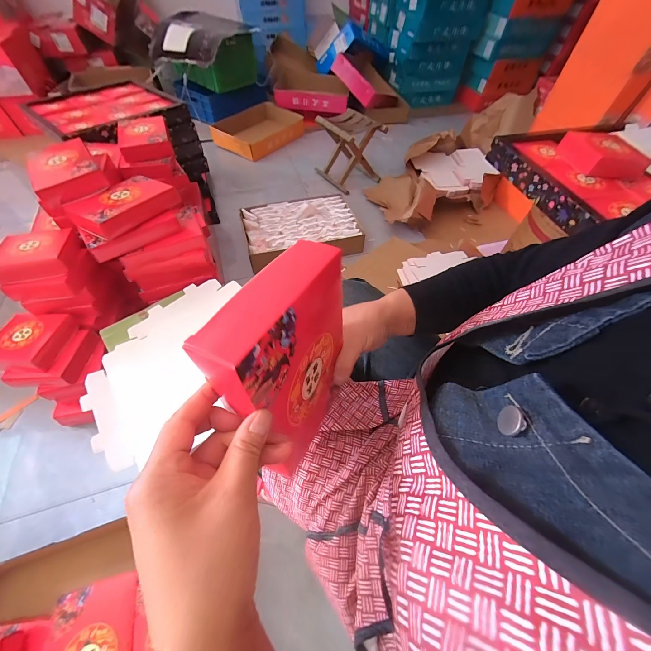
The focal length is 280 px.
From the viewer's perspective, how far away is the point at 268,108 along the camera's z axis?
1789 mm

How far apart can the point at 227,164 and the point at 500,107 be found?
159.9cm

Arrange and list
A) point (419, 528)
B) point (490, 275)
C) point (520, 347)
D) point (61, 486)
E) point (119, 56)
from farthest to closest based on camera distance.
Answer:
point (119, 56), point (61, 486), point (490, 275), point (520, 347), point (419, 528)

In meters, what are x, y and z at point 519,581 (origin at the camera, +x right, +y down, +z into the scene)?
(0.073, 0.096, 0.105)

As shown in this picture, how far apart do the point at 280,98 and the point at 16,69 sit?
1.384 m

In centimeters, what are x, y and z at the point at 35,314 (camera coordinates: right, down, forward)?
(-67.9, -2.6, 65.4)

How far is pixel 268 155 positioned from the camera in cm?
163.6

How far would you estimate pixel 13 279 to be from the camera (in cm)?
58.7

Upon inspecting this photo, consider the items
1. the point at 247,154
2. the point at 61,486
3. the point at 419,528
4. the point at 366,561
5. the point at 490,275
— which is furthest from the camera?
the point at 247,154

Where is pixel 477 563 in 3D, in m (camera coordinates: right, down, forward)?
(0.064, 0.100, 0.117)

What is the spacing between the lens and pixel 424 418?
0.178 metres

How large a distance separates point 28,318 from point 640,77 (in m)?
1.877

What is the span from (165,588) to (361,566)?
222 mm

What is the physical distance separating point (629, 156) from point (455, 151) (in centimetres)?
120.5

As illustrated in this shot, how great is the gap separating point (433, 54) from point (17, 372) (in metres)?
2.760

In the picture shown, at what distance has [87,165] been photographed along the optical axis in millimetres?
621

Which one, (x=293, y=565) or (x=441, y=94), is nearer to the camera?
(x=293, y=565)

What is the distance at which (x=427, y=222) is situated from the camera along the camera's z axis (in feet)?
4.067

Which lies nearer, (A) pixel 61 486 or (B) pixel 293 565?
(B) pixel 293 565

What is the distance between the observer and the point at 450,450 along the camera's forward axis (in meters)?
0.158

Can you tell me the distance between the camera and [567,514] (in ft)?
0.371

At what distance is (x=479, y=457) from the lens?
5.92 inches

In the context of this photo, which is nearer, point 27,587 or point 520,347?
point 520,347
